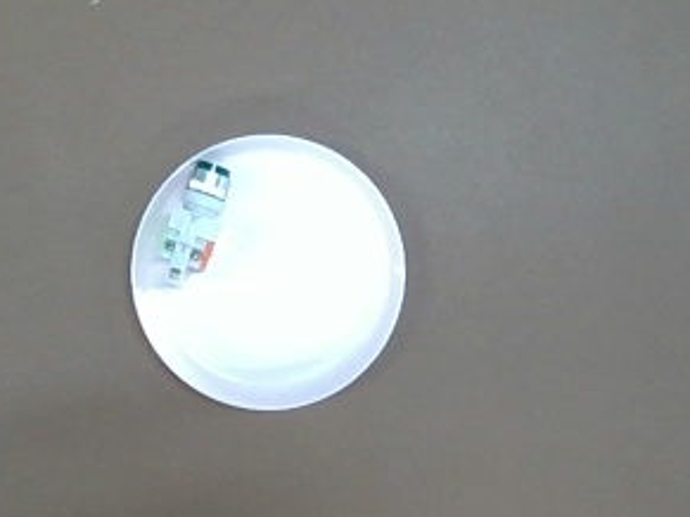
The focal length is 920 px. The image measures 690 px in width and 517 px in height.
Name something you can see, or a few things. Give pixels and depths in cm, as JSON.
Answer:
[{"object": "pink plate", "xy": [314, 314], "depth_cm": 63.3}, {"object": "small white-and-green component", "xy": [197, 219], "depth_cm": 60.0}]

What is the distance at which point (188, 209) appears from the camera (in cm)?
60.3

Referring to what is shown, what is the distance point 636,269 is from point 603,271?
23 mm

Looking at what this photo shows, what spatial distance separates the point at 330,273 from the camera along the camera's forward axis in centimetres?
63.4

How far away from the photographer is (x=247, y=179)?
628 millimetres

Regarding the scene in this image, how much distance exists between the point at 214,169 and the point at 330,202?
3.23 inches

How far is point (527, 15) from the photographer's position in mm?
646

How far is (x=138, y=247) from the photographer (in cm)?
61.2

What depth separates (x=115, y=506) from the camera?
0.629m

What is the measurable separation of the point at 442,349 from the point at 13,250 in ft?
1.001

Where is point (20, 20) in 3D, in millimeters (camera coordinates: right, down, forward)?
(-218, -159, 624)

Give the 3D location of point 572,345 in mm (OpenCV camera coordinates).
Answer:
(158, 61, 649)

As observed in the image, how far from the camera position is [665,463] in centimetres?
65.4

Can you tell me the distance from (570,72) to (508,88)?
0.043m

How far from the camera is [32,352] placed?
0.625 m
